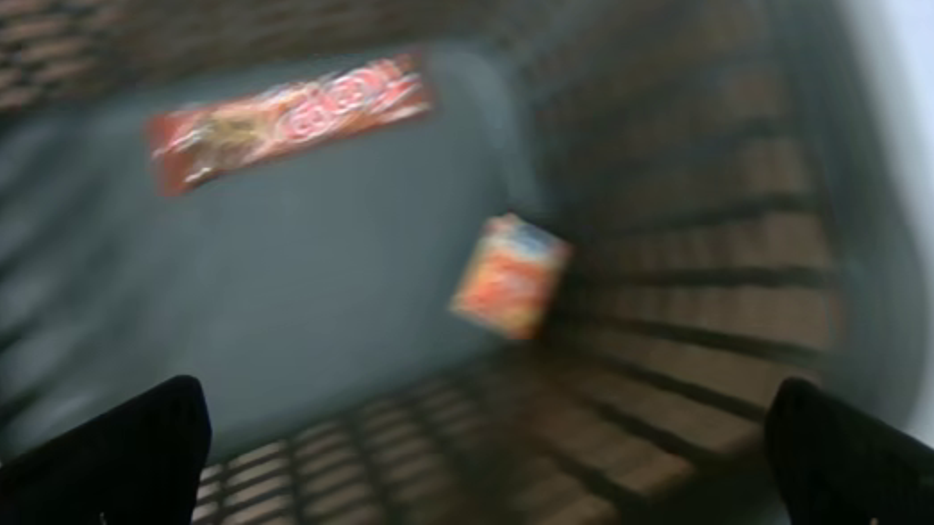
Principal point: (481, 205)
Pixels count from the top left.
Question: What are the camera-frame x, y, z coordinates of the packet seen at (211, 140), in meters? The axes are x right, y down, z forward.
Answer: (-0.169, -0.040, 0.358)

